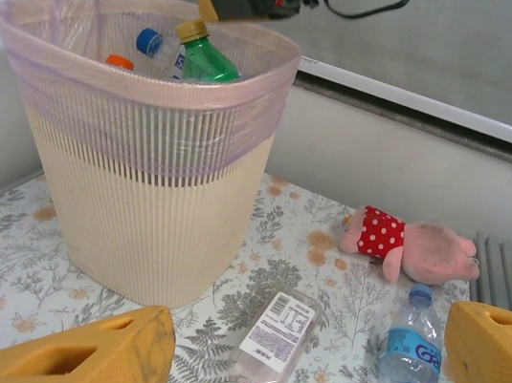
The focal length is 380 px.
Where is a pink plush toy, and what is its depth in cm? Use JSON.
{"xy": [411, 244], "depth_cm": 57.4}
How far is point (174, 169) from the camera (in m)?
0.326
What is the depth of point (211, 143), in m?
0.327
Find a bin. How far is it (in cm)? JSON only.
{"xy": [144, 191], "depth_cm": 33.1}
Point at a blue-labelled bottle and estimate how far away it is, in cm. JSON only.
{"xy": [410, 355], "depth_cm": 42.5}
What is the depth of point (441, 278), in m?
0.553
